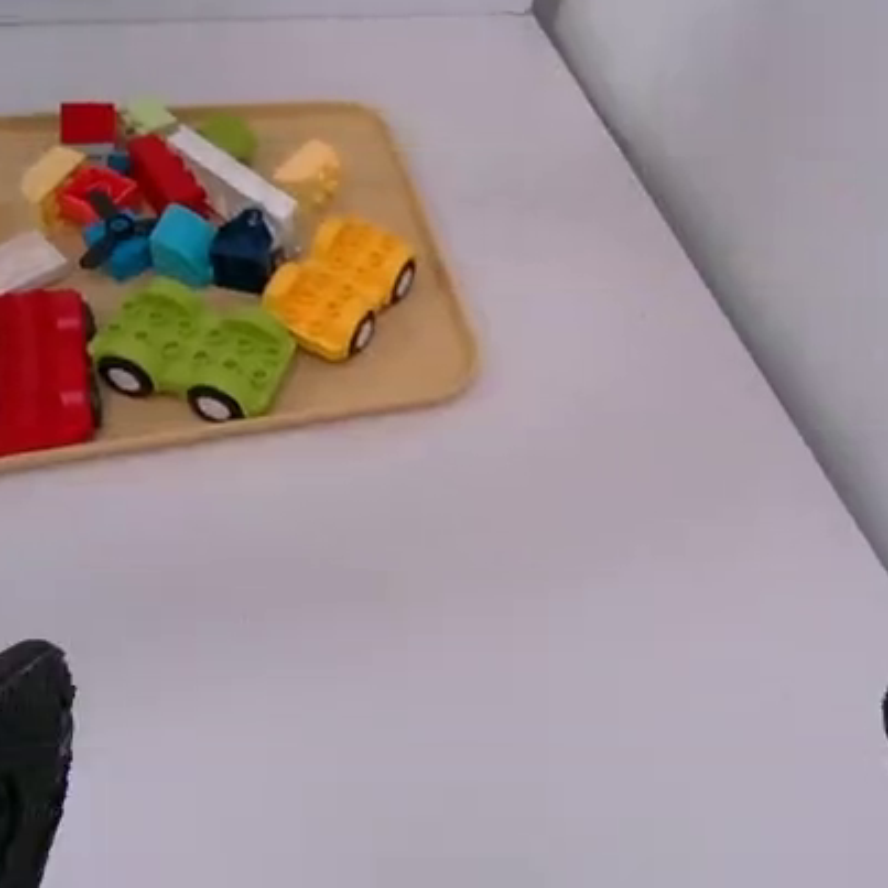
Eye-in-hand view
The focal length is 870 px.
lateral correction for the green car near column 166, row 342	left
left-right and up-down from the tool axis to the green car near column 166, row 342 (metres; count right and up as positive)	-0.164, -0.109
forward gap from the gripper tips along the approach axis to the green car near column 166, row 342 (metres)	0.335
